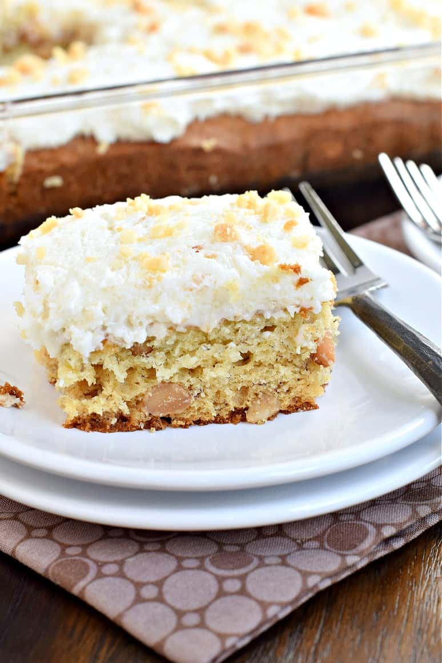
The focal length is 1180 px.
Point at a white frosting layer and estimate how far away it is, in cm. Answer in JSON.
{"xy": [168, 268], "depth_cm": 31.2}
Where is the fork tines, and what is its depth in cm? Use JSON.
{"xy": [341, 250], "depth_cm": 38.1}
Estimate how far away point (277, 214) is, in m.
0.335
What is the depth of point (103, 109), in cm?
45.8
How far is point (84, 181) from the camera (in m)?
0.470
